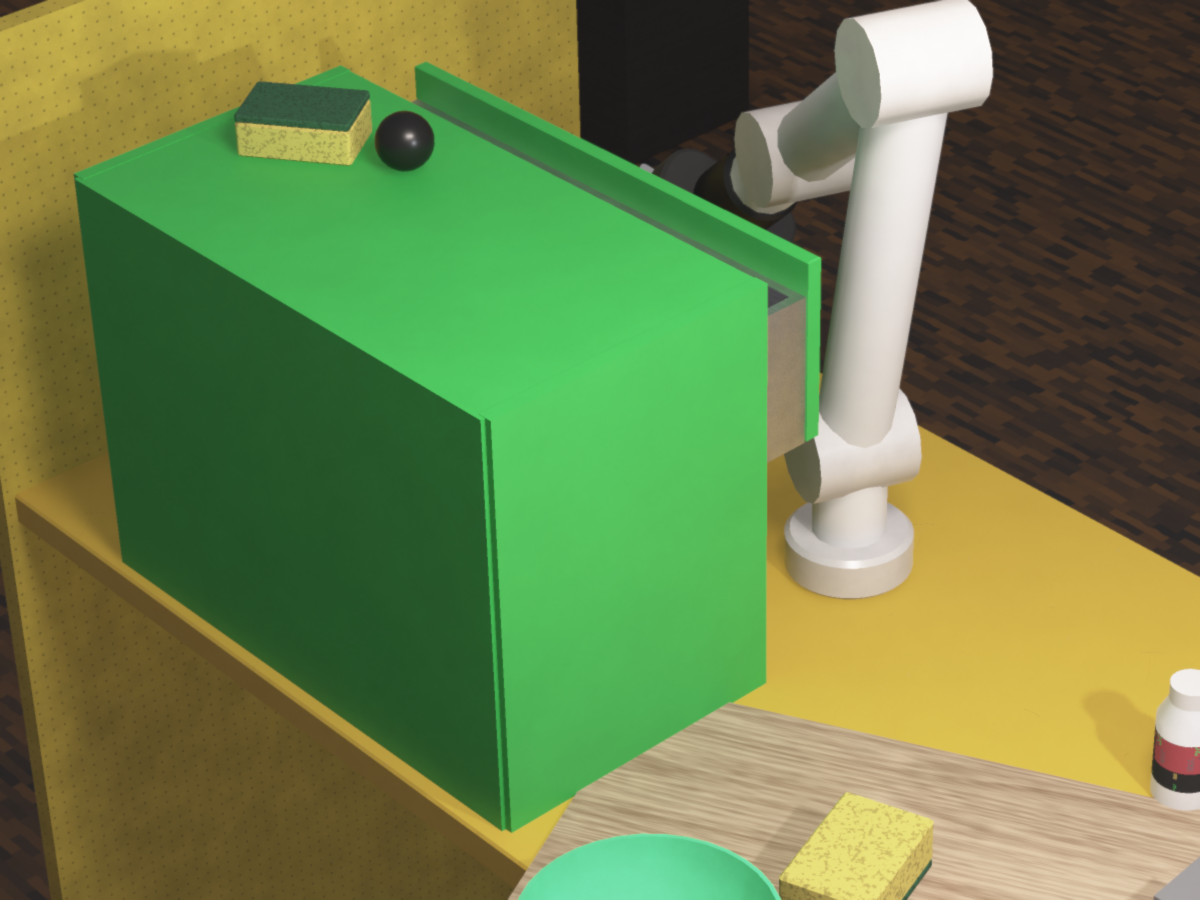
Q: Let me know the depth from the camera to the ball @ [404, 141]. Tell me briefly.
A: Estimated at 2.35 meters.
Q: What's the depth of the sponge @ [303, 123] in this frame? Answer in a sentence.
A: The depth is 2.37 meters.
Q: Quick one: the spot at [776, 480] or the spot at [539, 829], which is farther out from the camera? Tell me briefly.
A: Farther: the spot at [776, 480]
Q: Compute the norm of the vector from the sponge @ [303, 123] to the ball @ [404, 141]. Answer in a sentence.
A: I'd say 0.08 meters.
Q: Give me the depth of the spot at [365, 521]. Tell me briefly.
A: About 2.25 meters from the camera.
